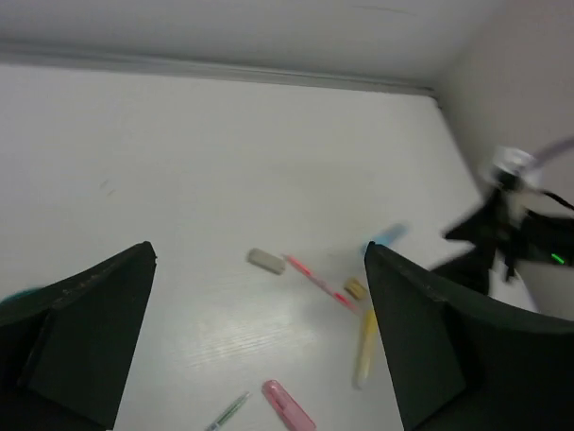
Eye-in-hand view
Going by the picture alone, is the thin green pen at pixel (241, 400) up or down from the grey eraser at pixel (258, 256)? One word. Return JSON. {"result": "down"}
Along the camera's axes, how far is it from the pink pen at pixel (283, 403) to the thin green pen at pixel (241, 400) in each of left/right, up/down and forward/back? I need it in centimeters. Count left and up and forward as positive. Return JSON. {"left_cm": 5.3, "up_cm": 0.8, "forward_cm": -0.9}
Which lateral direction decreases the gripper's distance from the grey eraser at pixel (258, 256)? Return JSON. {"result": "left"}
